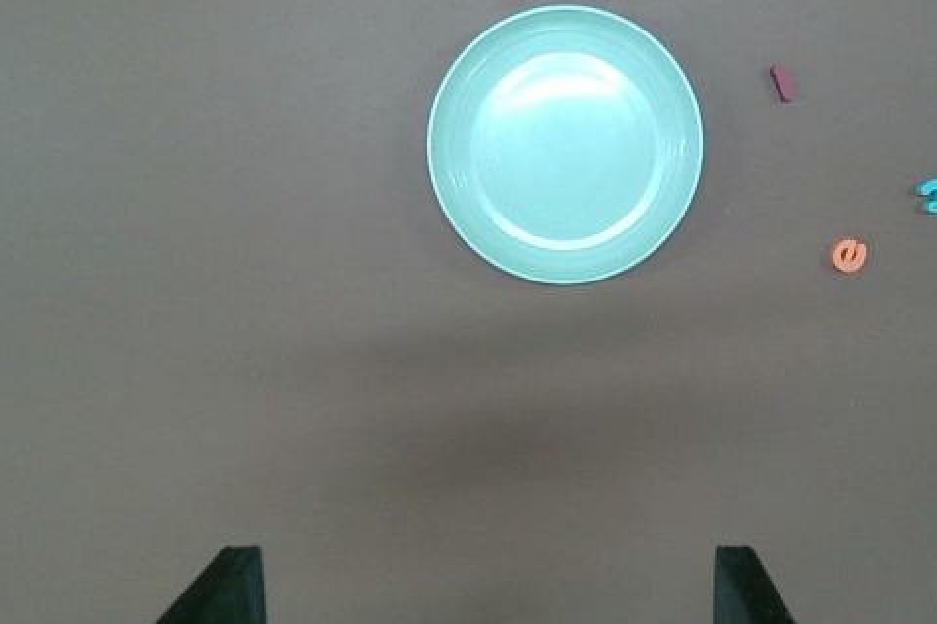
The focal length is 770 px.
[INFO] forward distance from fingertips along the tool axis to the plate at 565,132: 411mm
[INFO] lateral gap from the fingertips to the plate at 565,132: 29mm right
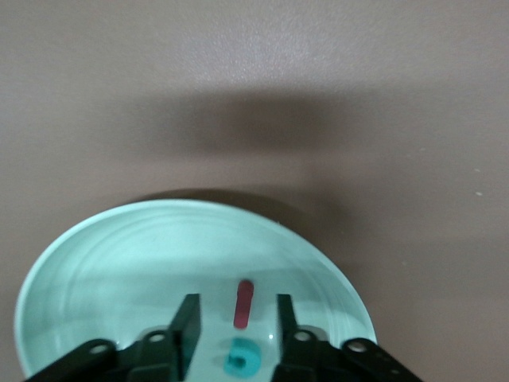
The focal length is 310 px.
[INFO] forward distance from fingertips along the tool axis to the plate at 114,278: 10mm
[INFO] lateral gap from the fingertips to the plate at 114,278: 70mm left
